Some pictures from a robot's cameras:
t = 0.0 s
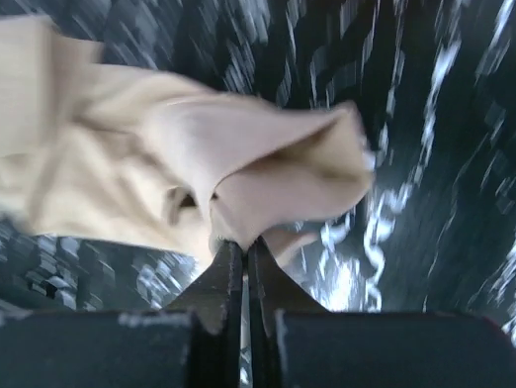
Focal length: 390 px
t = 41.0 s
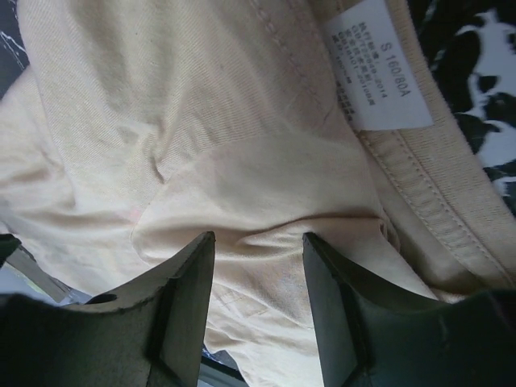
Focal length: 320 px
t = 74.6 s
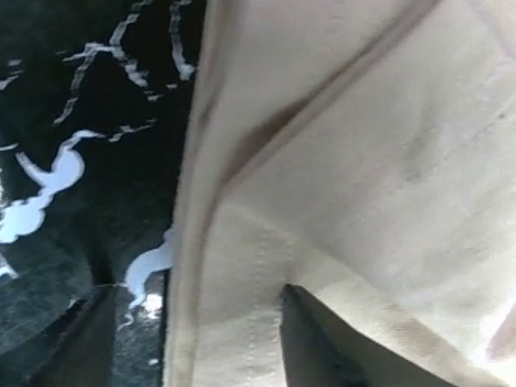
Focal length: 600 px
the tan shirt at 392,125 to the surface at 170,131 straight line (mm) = 48
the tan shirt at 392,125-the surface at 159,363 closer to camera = tan shirt at 392,125
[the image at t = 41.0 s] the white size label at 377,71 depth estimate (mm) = 89
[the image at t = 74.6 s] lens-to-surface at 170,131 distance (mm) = 131
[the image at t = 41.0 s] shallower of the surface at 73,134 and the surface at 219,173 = surface at 219,173
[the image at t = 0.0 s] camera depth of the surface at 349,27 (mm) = 373
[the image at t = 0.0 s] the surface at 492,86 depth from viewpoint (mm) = 346
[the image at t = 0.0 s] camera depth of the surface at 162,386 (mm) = 31
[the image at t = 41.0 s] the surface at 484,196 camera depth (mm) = 96
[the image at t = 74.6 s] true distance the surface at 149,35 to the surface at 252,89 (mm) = 28
